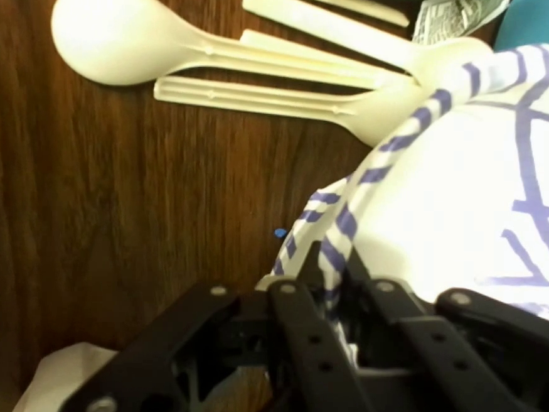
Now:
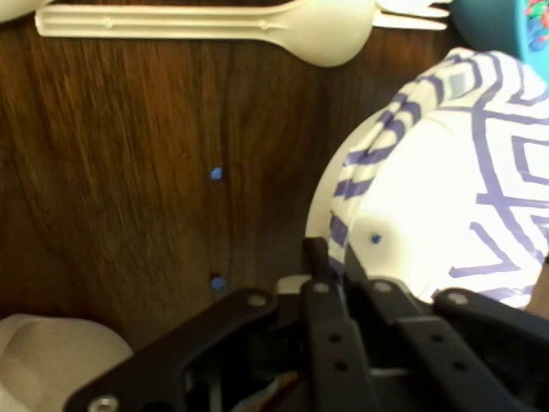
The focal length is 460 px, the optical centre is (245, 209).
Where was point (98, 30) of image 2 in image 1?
[202, 99]
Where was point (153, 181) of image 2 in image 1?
[220, 233]
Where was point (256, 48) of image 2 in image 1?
[325, 128]
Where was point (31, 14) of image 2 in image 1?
[152, 81]
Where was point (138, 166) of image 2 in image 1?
[210, 218]
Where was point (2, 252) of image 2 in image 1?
[80, 282]
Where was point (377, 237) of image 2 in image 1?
hidden
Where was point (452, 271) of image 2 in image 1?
hidden
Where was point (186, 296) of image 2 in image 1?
hidden
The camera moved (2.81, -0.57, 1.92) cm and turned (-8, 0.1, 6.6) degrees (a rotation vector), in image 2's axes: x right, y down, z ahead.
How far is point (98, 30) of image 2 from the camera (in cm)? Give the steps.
Same point in image 1: (202, 99)
Lens distortion: small
Corrected for the turn = (202, 99) rotated by (8, -0.1, -6.6) degrees = (183, 35)
Disparity in x = 183 − 98 = 85 px
Pixels from centre = 183 − 245 = -62 px
Depth = (focal length × move right − pixels from centre × move ahead) ÷ disparity = (460 × 2.81 − (-62) × 1.92) ÷ 85 = (1292.6 − (-119.04)) ÷ 85 = 1411.64 ÷ 85 = 16.6 cm
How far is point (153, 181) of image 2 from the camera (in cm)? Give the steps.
Same point in image 1: (220, 233)
Lens distortion: small
Corrected for the turn = (220, 233) rotated by (8, -0.1, -6.6) degrees = (218, 172)
Disparity in x = 218 − 153 = 65 px
Pixels from centre = 218 − 245 = -27 px
Depth = (focal length × move right − pixels from centre × move ahead) ÷ disparity = (460 × 2.81 − (-27) × 1.92) ÷ 65 = (1292.6 − (-51.84)) ÷ 65 = 1344.44 ÷ 65 = 20.7 cm
